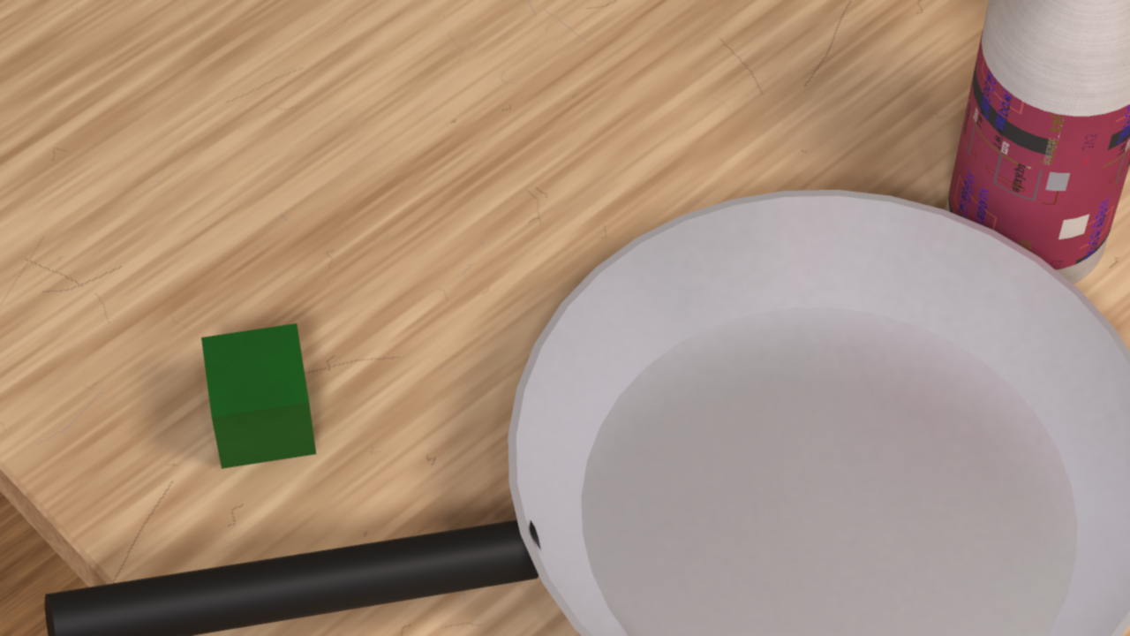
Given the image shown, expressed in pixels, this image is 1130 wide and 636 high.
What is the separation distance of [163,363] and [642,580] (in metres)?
0.210

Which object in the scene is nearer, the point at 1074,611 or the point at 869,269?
the point at 1074,611

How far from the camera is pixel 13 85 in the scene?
109.6 cm

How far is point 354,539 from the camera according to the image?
972 millimetres

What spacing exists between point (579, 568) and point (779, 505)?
8.3 cm

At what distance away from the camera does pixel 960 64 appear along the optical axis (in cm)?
110.6

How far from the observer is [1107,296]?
103.7 centimetres

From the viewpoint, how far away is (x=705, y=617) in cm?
94.9

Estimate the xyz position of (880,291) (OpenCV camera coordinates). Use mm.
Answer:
(124, -10, 1023)

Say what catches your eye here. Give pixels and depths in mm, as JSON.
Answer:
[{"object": "cube", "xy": [258, 396], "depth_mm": 964}]

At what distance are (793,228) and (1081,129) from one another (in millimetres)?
122

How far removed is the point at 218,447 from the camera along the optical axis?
0.976 meters

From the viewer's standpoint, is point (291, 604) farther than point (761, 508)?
No

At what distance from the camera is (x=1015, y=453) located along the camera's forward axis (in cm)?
99.0

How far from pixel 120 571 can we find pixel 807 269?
289mm

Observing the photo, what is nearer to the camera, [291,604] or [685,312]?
[291,604]

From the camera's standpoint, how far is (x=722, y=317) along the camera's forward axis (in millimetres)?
1023

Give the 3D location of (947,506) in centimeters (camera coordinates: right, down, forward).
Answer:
(14.4, 7.1, 97.6)
